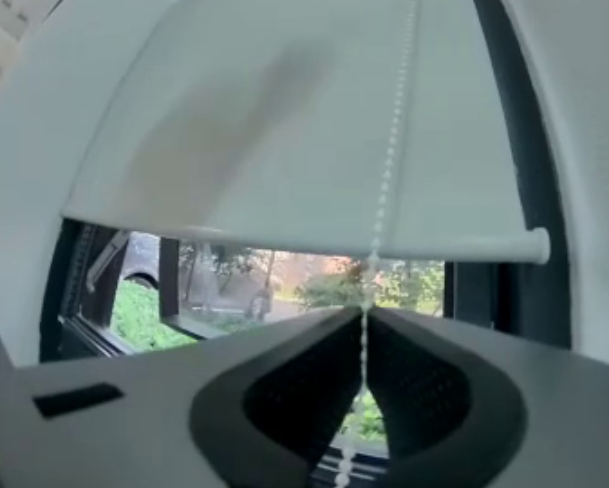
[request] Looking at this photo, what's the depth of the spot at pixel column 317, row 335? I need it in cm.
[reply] 9 cm.
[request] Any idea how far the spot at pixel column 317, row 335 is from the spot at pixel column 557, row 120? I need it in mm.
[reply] 215 mm.
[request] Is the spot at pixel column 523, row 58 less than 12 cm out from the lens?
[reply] No.
